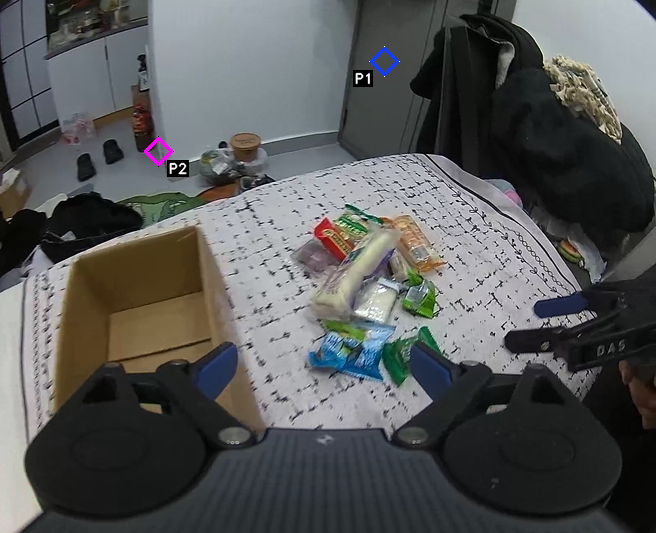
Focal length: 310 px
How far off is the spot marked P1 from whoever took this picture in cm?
111 cm
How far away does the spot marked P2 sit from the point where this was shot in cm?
141 cm
